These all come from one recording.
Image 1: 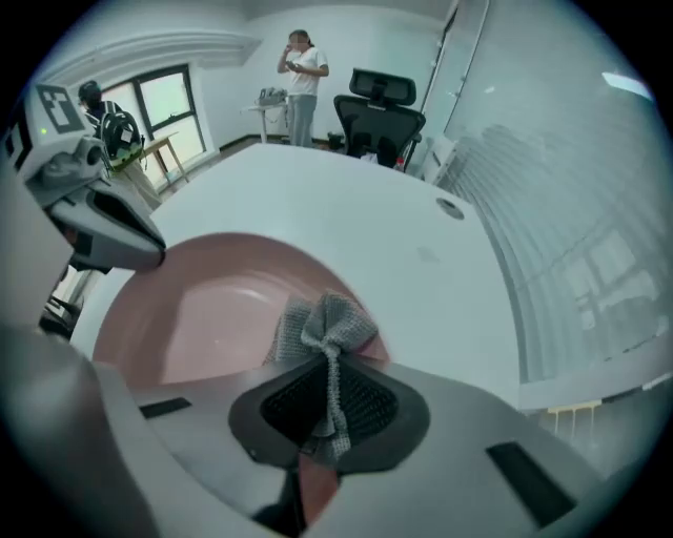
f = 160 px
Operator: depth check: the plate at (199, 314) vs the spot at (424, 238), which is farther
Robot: It's the spot at (424, 238).
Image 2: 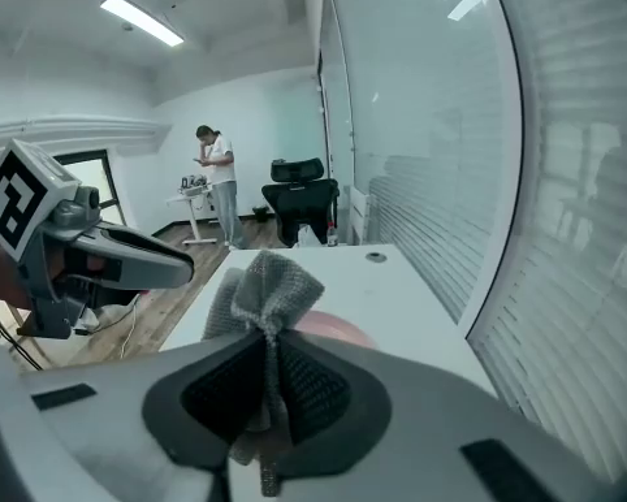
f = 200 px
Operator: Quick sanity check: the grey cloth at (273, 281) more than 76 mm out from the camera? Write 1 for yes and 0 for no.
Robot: 1
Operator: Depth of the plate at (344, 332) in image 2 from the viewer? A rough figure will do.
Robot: Somewhere near 373 mm.
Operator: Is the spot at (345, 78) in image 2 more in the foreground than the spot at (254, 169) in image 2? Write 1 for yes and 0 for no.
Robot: 1
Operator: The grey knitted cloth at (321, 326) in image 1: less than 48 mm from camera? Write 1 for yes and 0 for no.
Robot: 0
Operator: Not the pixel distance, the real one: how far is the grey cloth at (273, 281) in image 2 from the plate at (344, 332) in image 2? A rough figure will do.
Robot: It comes to 307 mm.
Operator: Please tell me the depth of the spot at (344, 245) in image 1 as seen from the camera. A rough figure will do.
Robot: About 175 mm.
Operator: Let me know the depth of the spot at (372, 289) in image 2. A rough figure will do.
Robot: Roughly 501 mm.
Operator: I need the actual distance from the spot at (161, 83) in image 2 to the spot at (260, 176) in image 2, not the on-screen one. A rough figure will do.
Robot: approx 2593 mm
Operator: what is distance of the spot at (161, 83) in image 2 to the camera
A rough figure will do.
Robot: 2081 mm or so.
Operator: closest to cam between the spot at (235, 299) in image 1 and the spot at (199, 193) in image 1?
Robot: Closer: the spot at (235, 299) in image 1
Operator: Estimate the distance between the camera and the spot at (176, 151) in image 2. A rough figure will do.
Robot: Roughly 2683 mm.
